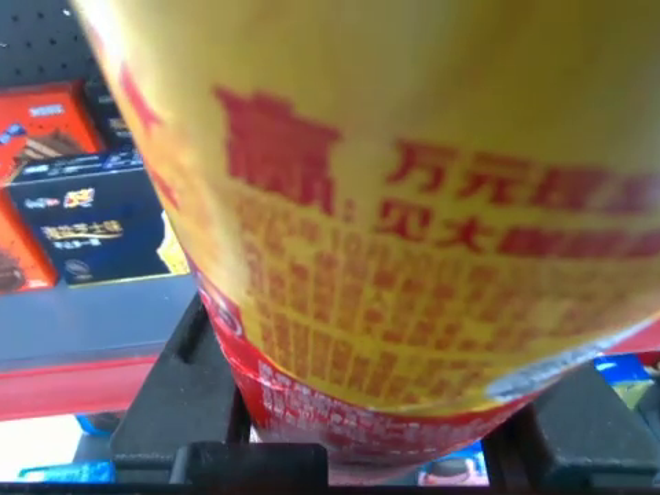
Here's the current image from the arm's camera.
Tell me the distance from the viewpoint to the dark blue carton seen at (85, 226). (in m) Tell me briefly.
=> Looks like 0.328 m.
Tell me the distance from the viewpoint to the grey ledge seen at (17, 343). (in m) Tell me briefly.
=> Looks like 0.327 m.
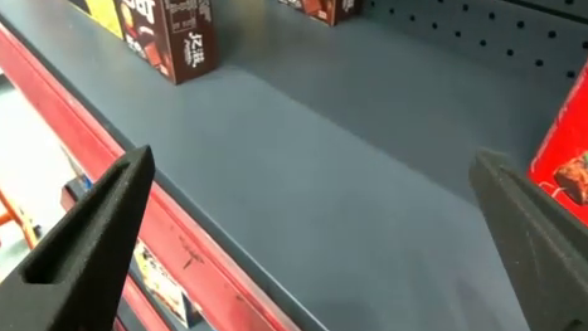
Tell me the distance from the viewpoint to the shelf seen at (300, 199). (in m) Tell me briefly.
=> Looks like 0.266 m.
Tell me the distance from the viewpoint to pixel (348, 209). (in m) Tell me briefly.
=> Looks like 0.259 m.
